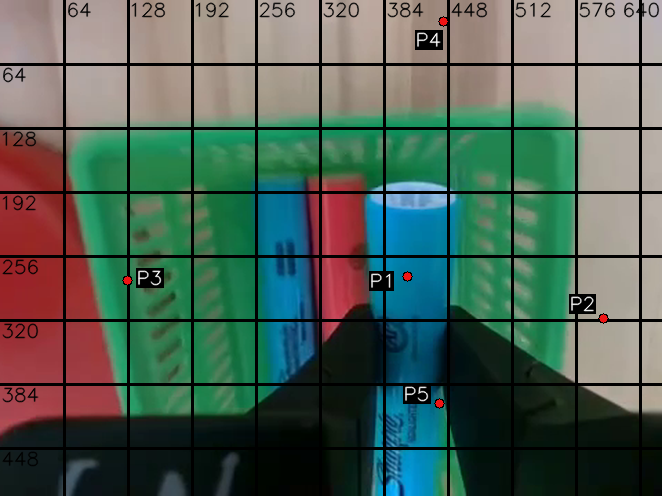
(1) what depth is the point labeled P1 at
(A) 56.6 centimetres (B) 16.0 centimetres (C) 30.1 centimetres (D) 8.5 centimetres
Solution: (D)
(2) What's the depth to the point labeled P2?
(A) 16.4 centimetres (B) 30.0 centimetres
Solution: (A)
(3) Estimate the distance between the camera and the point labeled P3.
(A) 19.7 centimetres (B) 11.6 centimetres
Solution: (B)
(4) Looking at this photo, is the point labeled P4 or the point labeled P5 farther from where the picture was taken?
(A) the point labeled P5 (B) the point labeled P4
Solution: (B)
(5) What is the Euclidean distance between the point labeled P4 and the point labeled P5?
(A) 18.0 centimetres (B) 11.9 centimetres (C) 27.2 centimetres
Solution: (B)
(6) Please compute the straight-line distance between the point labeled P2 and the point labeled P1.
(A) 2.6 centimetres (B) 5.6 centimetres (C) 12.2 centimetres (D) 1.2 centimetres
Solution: (C)
